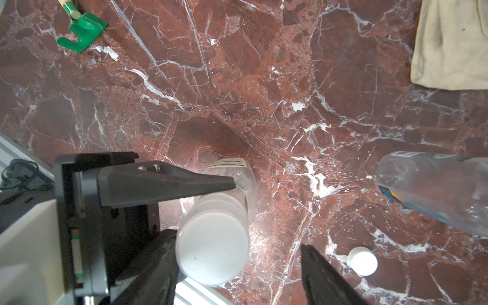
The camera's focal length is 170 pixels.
From the end effector fingertips to the labelled bottle at <439, 183> it is 23.5 cm.
As shown by the wrist cam, the gripper reaches the white bottle cap at <361, 258> in aim by moving down.
To center on the white bottle cap at <361, 258>, the arm must translate right.
